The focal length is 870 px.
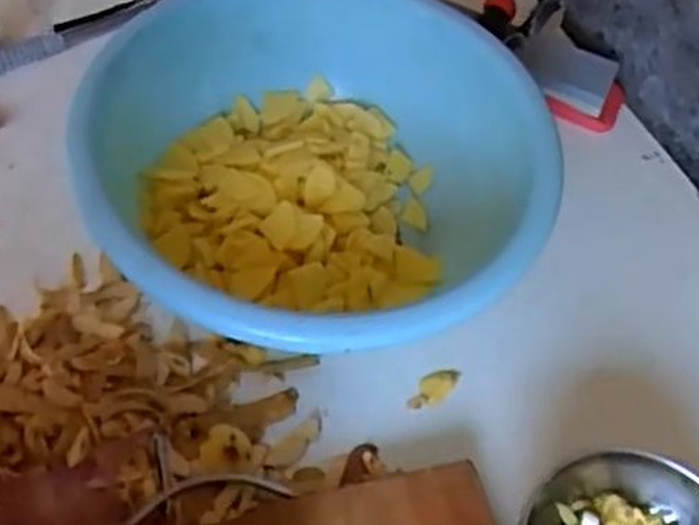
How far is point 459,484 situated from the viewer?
1.817ft

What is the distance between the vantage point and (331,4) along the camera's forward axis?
0.698 meters

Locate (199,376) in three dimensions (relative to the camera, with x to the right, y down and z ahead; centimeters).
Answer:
(-10.4, 7.6, 60.5)

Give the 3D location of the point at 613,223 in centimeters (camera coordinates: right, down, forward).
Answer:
(21.7, -3.4, 72.3)

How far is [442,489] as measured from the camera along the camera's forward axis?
553 millimetres

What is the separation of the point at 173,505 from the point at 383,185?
0.291 m

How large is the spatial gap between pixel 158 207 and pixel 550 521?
346 mm

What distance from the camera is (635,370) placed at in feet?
2.139

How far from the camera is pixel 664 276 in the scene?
2.301ft

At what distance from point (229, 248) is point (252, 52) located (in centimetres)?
18.4

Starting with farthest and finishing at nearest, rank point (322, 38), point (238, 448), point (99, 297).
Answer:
point (322, 38) > point (99, 297) > point (238, 448)

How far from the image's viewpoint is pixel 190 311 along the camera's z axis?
1.685 feet

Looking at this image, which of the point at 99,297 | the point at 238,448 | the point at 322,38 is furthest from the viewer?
the point at 322,38

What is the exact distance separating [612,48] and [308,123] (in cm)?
30.7

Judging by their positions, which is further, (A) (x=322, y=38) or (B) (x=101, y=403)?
(A) (x=322, y=38)

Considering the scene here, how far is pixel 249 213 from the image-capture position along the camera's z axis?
0.648m

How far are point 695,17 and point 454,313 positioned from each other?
0.362m

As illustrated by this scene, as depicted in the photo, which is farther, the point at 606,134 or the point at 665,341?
the point at 606,134

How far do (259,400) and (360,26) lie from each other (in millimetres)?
315

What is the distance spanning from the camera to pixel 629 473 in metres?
0.567

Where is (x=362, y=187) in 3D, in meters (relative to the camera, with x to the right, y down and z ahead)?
(0.009, -0.060, 0.678)

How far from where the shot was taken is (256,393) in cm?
61.0

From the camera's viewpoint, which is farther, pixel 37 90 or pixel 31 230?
pixel 37 90
